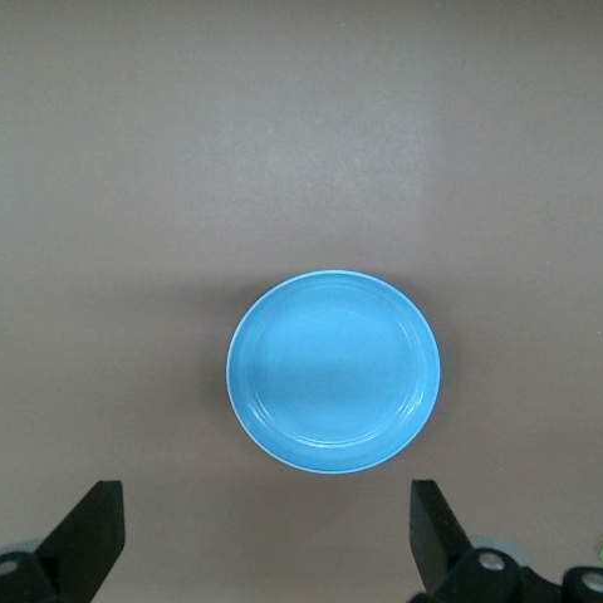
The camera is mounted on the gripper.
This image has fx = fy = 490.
How far is the blue plate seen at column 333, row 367 in front of your fingers, counting only the direction they point? Give it in cm. Digits only.
30.5
Which way is the blue plate from the gripper, left or right?
right
